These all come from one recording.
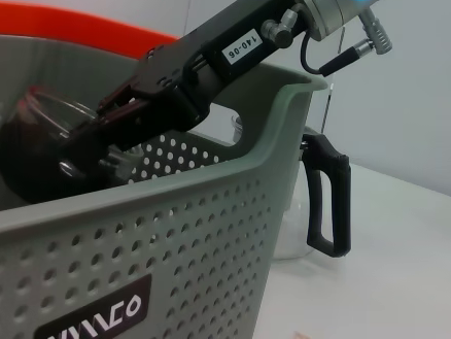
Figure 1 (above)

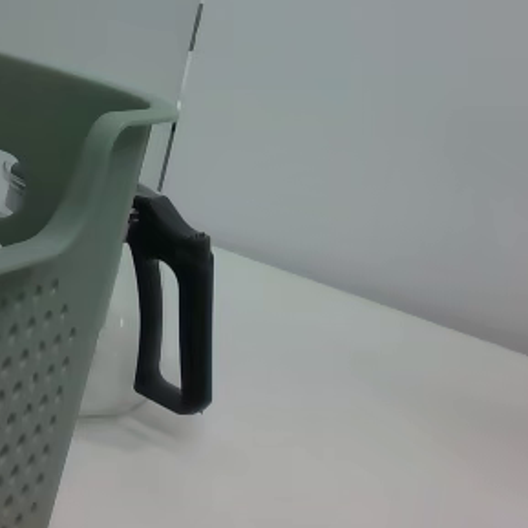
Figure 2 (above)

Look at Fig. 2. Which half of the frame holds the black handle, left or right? left
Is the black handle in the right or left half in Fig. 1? right
